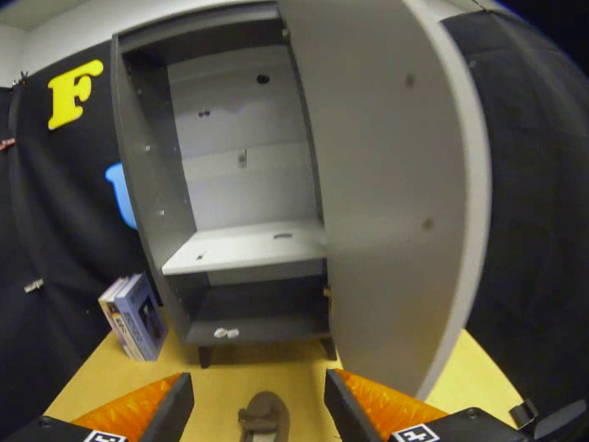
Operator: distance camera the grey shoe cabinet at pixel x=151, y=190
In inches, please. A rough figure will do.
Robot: Roughly 20 inches
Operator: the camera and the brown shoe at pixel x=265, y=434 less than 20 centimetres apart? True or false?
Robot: False
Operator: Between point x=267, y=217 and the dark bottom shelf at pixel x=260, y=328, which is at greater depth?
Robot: Point x=267, y=217
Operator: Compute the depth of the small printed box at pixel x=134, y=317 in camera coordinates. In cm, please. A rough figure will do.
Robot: Roughly 56 centimetres
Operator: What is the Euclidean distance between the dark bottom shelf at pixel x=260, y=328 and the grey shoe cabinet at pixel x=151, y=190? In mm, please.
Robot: Roughly 421 millimetres
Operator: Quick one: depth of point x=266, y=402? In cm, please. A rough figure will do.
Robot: Roughly 43 centimetres
